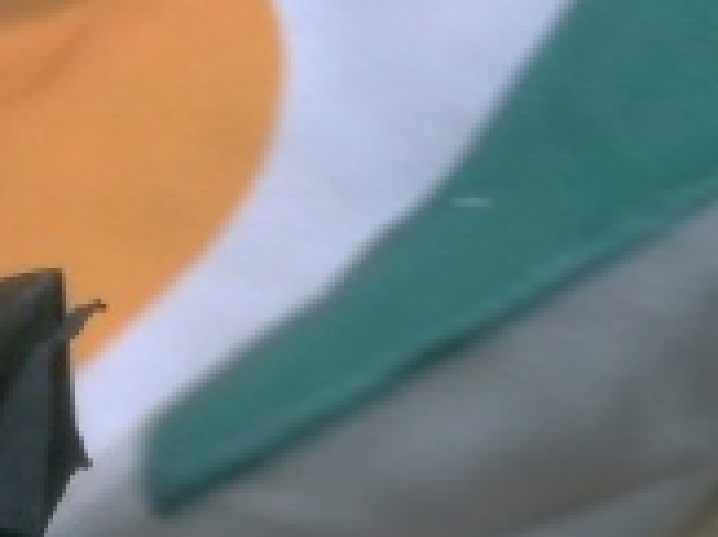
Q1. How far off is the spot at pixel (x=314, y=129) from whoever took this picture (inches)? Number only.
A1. 7.3

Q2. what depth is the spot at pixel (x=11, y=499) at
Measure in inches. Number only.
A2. 3.0

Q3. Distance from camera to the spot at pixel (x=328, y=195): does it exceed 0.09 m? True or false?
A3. true

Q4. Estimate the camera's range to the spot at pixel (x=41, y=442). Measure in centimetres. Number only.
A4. 8.3

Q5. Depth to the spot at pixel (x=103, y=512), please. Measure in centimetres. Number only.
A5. 13.9

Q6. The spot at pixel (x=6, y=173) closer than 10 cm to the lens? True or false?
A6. false

